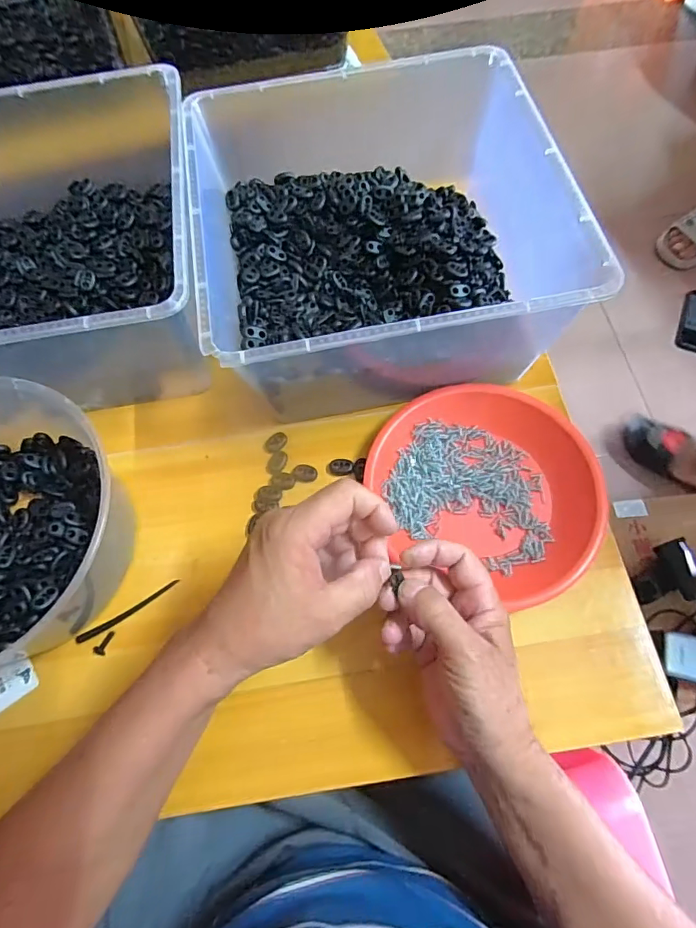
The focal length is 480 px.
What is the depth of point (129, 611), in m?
0.403
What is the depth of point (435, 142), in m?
0.380
